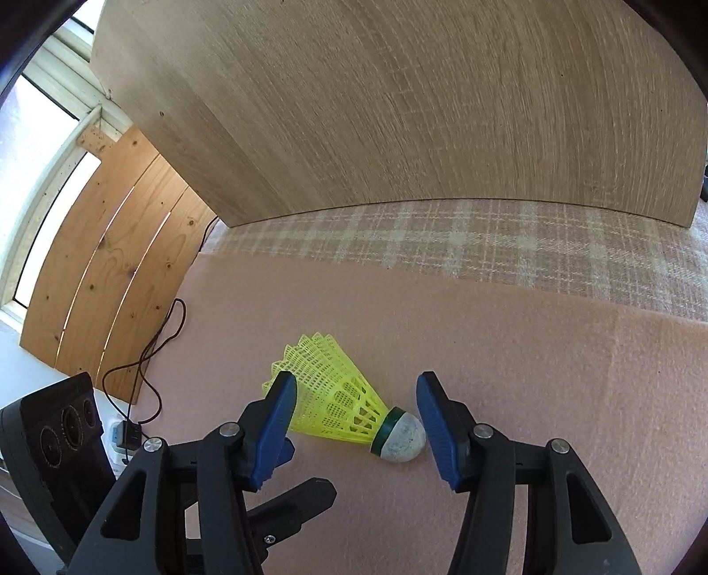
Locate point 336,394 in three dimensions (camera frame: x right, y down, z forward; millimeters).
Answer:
(-9, 42, 128)

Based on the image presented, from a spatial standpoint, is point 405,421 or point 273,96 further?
point 273,96

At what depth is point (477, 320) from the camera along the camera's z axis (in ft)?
0.481

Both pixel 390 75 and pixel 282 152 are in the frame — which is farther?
pixel 282 152

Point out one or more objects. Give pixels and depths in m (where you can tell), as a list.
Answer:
- slatted wood panel [111,265]
- shuttlecock [336,398]: 0.127 m
- upright wooden board [398,110]: 0.146 m
- black cable [151,354]
- plaid cloth [487,247]: 0.161 m

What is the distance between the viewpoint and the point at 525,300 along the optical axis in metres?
0.134

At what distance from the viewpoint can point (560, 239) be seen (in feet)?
0.439

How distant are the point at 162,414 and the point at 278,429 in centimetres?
34.2

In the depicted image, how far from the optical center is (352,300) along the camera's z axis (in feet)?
0.663

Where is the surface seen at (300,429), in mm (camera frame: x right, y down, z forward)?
(-28, 62, 129)

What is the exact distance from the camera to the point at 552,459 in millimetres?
55

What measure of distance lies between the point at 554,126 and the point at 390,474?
0.747ft

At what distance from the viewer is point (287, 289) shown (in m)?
0.248

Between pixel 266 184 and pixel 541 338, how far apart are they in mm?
293

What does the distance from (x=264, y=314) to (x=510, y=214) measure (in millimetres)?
226

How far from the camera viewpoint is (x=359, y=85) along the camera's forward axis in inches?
5.45

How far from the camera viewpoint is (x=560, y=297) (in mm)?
123

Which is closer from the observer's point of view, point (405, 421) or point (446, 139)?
point (405, 421)
